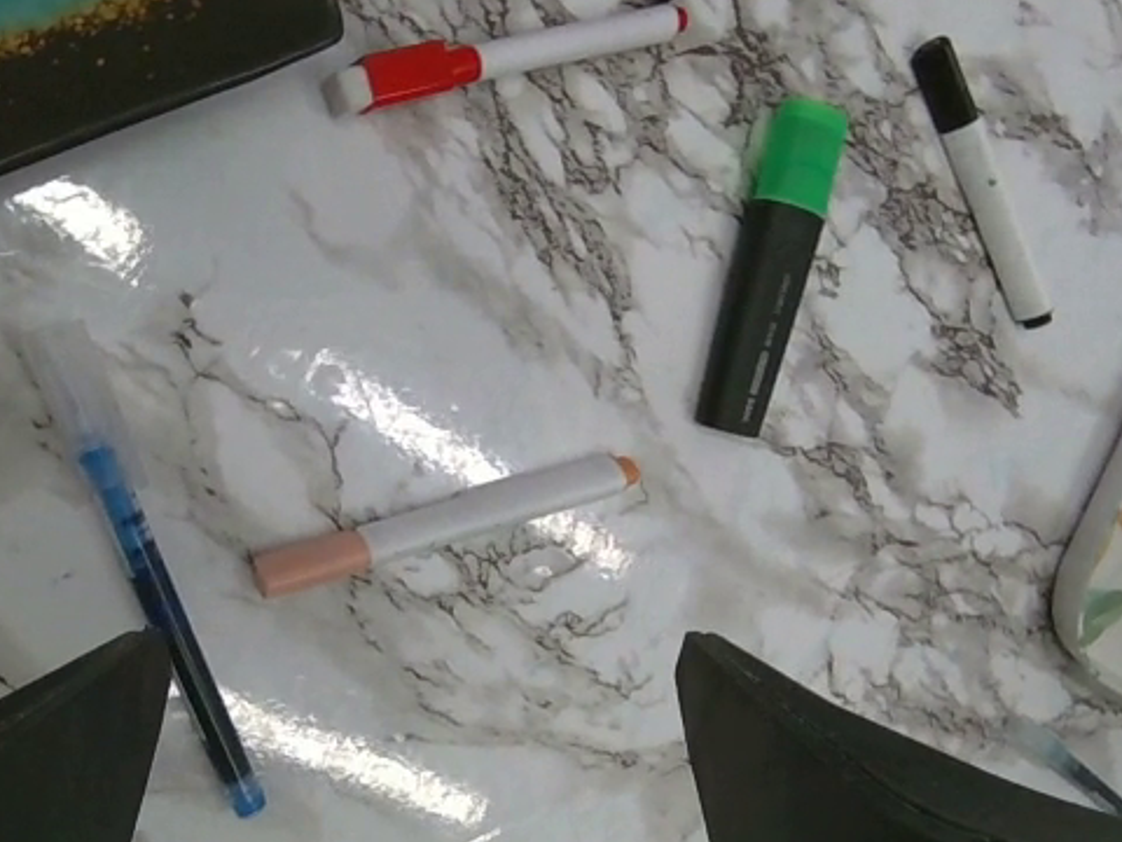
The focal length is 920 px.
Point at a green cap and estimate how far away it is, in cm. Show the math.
Position in the image: (809, 132)
Edges: (789, 203), (816, 101)
Apparent size = √((816 - 789)² + (203 - 101)²) = 106 px
Physical size ≈ 3.2 cm
Depth = focal length · physical size / apparent size = 920 · 3.2 / 106 = 27.8 cm
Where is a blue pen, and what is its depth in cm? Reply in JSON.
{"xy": [61, 354], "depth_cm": 21.9}
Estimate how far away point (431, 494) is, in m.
0.27
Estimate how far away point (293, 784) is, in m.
0.27
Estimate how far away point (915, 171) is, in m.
0.33
